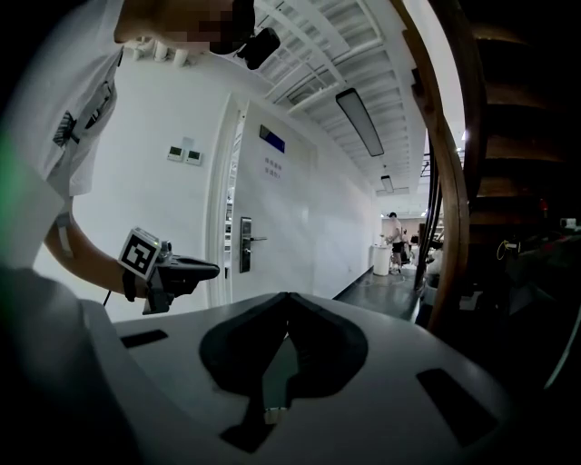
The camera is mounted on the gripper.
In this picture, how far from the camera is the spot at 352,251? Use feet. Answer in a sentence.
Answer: The camera is 7.6 feet from the spot at 352,251.
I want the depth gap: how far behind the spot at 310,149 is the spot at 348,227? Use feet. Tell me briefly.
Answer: Close to 2.5 feet.
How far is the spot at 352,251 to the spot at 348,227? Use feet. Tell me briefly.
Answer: ~1.6 feet
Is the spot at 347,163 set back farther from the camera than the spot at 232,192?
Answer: Yes.
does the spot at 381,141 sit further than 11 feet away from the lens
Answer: No.
